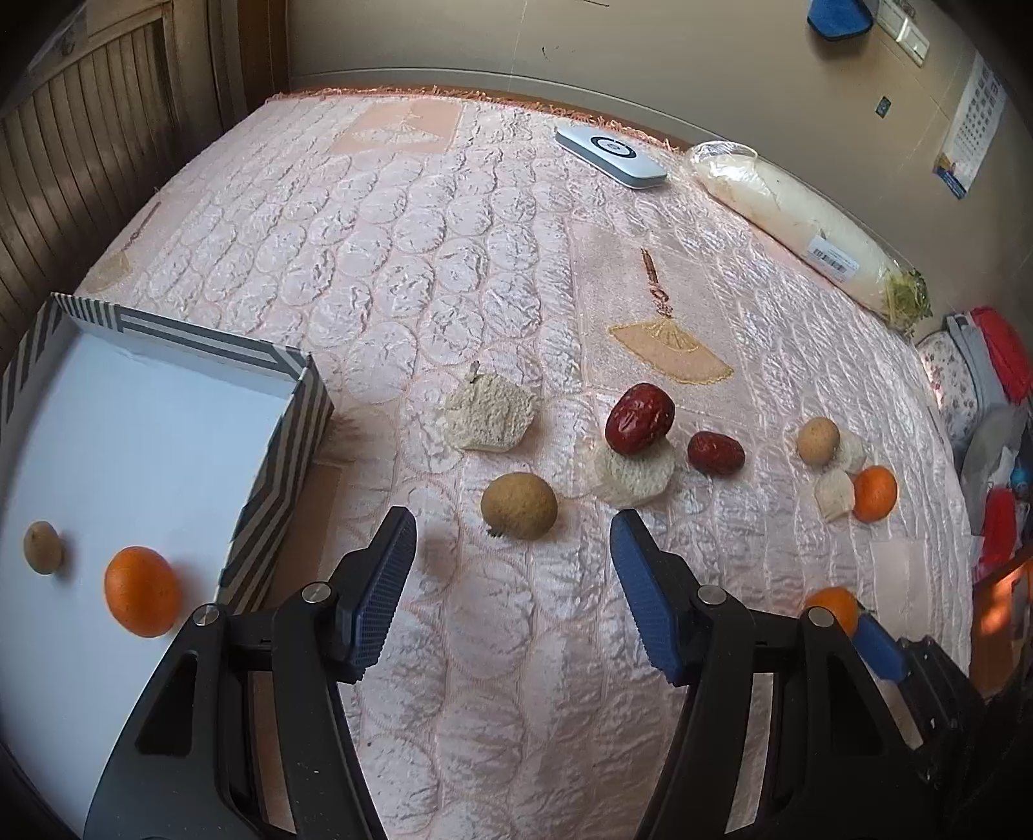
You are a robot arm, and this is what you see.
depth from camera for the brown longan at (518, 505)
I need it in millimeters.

124 millimeters.

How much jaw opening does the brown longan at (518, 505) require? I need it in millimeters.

25 millimeters.

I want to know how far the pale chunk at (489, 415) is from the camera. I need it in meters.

0.142 meters.

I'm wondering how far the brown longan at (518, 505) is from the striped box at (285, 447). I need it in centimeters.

7.5 centimeters.

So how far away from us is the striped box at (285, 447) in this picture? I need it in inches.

4.3 inches.

